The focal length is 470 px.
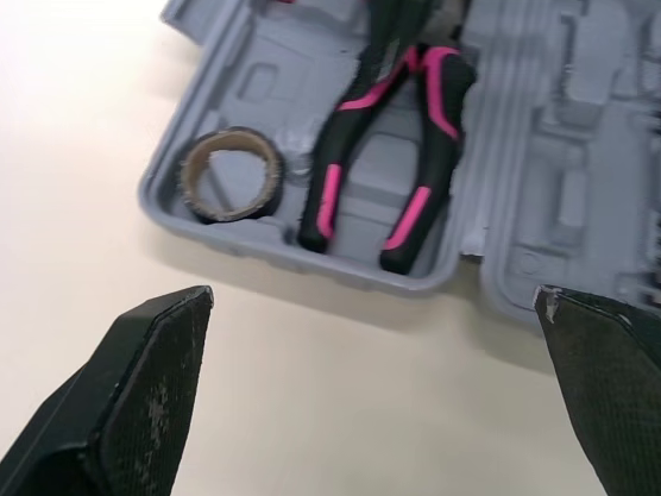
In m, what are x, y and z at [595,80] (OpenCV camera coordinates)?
(0.106, -0.067, 0.186)

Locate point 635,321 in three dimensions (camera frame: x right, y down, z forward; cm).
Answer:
(4.8, 1.2, 7.3)

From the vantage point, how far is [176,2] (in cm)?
19.1

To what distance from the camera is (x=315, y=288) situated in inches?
7.04

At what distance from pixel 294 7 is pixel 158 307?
18.3cm

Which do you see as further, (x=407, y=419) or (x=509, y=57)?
(x=509, y=57)

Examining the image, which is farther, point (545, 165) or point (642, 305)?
point (545, 165)

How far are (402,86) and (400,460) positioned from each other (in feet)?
0.499

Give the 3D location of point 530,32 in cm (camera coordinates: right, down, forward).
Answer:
(8.4, -9.0, 19.6)

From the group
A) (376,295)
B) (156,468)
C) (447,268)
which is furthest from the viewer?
(376,295)

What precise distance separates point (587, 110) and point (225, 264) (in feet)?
0.512

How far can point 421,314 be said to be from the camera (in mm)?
173

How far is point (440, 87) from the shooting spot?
18.9 centimetres

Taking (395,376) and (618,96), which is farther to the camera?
(618,96)

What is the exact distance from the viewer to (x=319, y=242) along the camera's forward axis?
6.64 inches

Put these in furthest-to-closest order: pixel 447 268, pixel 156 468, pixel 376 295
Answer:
pixel 376 295 → pixel 447 268 → pixel 156 468

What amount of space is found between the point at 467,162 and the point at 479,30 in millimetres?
67

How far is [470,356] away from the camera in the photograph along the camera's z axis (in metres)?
0.165

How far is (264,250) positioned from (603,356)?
0.111 metres

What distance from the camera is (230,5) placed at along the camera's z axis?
20.6 centimetres

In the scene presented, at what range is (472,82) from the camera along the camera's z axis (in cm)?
19.2

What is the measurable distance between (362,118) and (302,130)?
24 millimetres

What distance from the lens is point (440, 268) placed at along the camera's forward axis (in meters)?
0.158
